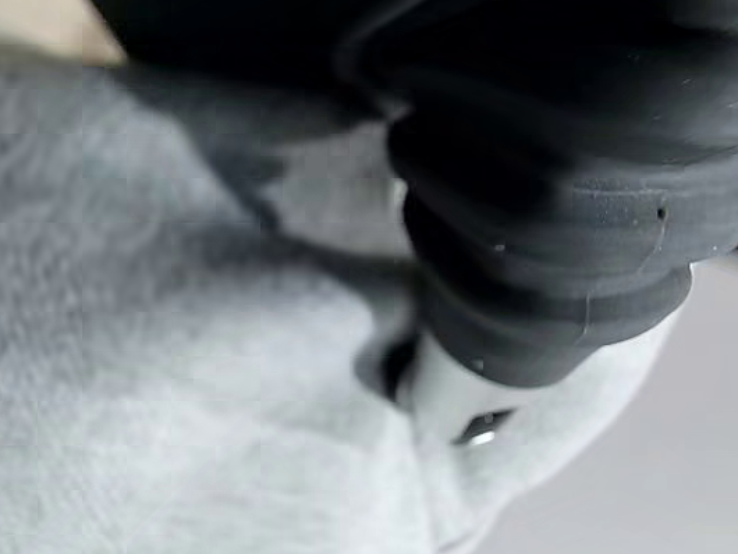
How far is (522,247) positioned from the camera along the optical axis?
6.8cm

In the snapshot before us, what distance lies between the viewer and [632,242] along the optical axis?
69 mm

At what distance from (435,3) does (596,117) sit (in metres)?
0.03

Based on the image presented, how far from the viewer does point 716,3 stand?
53mm

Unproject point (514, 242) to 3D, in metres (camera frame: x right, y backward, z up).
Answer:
(0.022, -0.068, 0.005)

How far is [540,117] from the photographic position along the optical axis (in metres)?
0.07

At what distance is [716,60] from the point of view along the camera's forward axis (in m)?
0.06

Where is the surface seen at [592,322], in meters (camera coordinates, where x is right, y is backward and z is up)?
(0.036, -0.070, -0.007)

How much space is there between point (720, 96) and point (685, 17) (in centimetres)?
1.0

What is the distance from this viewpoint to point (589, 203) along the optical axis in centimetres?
6.7

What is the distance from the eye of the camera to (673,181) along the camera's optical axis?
0.219 ft

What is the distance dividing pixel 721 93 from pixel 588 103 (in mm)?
15

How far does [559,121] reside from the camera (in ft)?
0.21

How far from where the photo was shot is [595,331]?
70 mm

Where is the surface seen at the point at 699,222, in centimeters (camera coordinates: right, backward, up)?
(5.1, -7.0, 0.8)
